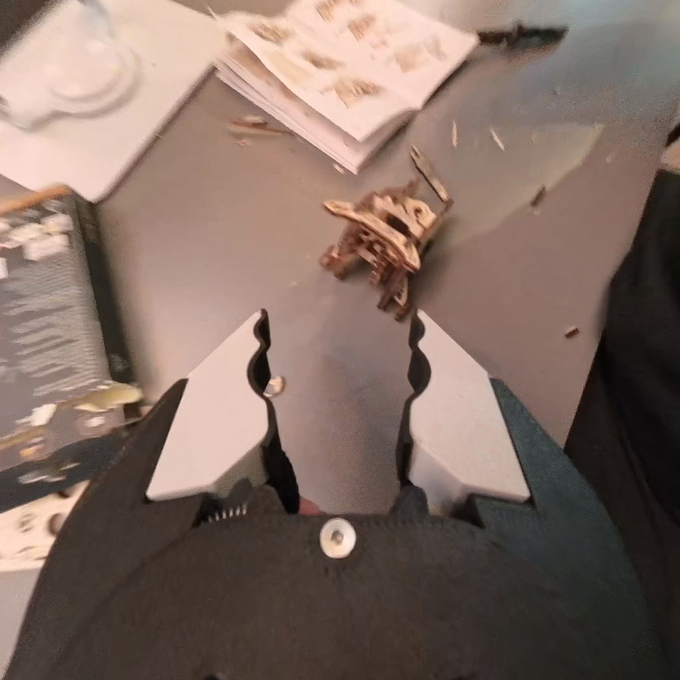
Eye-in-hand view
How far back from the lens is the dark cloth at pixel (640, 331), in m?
The distance from the camera to the dark cloth at pixel (640, 331) is 0.20 m.
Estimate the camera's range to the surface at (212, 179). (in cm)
From the lens, the surface at (212, 179) is about 24 cm away.
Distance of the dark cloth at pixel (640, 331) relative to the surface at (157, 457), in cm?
The distance separating the surface at (157, 457) and the dark cloth at pixel (640, 331) is roughly 29 cm.
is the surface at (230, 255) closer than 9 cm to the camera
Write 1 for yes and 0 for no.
0
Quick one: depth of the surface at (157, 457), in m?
The z-distance from the camera to the surface at (157, 457) is 0.07 m.
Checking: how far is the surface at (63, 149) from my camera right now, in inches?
Looking through the camera, the surface at (63, 149) is about 9 in away.
